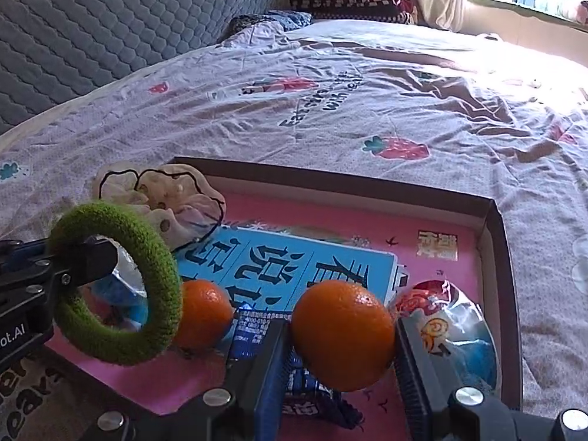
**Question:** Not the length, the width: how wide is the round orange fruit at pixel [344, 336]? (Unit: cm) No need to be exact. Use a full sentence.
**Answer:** The round orange fruit at pixel [344, 336] is approximately 4 centimeters in width.

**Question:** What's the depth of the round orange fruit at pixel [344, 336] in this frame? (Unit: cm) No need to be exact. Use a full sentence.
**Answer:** The round orange fruit at pixel [344, 336] lies at roughly 11 centimeters from the camera.

